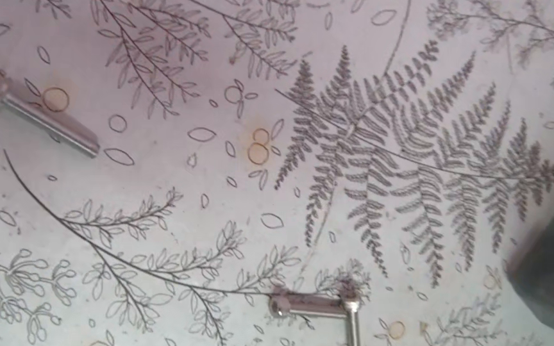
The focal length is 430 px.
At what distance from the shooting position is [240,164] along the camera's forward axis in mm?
170

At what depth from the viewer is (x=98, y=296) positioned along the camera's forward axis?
0.507 ft

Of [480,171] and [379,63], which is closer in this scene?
[379,63]

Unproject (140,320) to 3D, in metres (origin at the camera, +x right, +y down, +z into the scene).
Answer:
(-0.053, 0.053, 0.163)

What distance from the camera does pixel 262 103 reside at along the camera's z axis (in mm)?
170

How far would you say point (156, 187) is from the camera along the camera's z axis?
0.16 metres

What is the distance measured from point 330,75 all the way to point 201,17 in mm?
59

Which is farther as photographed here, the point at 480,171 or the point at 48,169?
the point at 480,171

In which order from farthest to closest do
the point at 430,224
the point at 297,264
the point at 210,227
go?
1. the point at 430,224
2. the point at 297,264
3. the point at 210,227

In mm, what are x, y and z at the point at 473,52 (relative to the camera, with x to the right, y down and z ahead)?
(86, -52, 211)

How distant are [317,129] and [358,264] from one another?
0.200ft

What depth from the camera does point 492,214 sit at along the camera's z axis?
0.23m

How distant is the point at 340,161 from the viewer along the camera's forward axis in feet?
0.62

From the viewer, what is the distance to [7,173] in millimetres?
133

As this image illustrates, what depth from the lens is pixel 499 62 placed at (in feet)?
0.72

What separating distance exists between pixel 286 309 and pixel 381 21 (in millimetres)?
118

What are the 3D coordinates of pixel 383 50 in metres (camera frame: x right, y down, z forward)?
(0.043, -0.049, 0.190)

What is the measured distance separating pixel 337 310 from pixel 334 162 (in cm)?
6.0

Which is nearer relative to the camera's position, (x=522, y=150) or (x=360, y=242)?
(x=360, y=242)

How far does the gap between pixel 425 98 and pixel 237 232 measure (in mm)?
101

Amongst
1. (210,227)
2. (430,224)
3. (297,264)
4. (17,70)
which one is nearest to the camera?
(17,70)

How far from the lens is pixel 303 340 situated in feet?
0.65

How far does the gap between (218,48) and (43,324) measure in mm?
114
